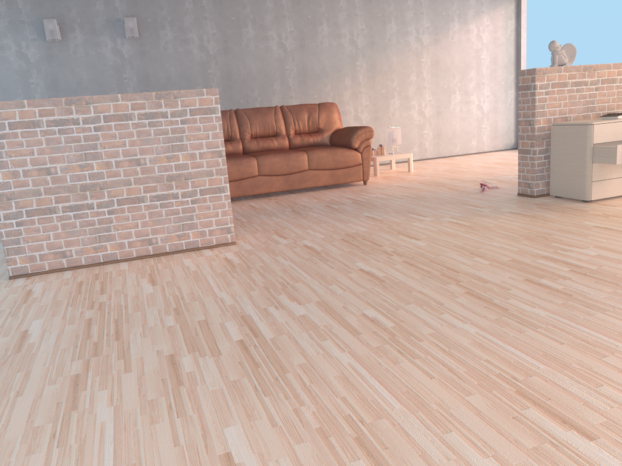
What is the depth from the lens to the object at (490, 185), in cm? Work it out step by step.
Edges: (481, 181), (499, 188)
Actual size parallel to the image plane ~ 18.8 cm
Apparent size = sqrt((499 - 481)**2 + (188 - 181)**2) = 19 px
Focal length ~ 540 px
Depth = focal length * actual size / apparent size = 540 * 18.8 / 19 = 534.3 cm
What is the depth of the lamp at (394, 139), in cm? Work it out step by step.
Edges: (396, 126), (397, 152)
Actual size parallel to the image plane ~ 33.9 cm
Apparent size = sqrt((397 - 396)**2 + (152 - 126)**2) = 26 px
Depth = focal length * actual size / apparent size = 540 * 33.9 / 26 = 704.1 cm
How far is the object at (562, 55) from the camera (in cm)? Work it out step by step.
Edges: (549, 50), (576, 50)
Actual size parallel to the image plane ~ 22.3 cm
Apparent size = 576 - 549 = 27 px
Depth = focal length * actual size / apparent size = 540 * 22.3 / 27 = 446.0 cm
